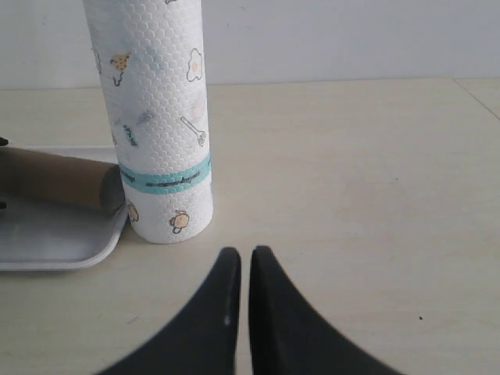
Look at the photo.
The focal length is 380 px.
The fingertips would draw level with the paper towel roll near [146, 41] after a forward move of 17.7 cm.
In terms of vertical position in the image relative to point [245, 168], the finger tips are further down.
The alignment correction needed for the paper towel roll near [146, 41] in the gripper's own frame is 6.7 cm left and 6.3 cm up.
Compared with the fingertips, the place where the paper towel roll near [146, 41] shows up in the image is higher.
